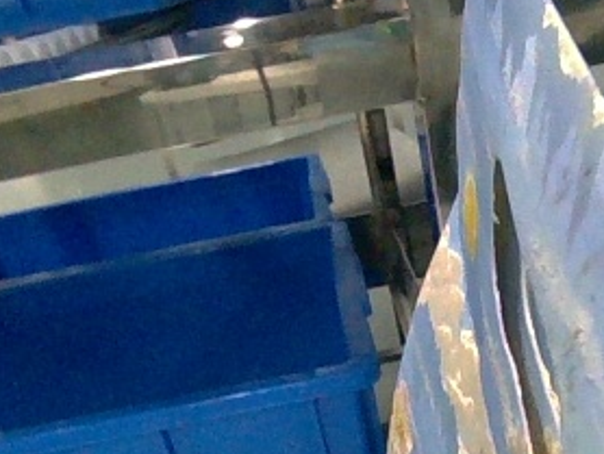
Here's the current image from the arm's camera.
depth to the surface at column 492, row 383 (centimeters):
11.3
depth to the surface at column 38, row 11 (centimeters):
64.2
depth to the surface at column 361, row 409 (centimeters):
57.8
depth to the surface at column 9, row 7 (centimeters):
64.0
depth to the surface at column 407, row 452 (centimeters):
15.6
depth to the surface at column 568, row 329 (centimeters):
7.8
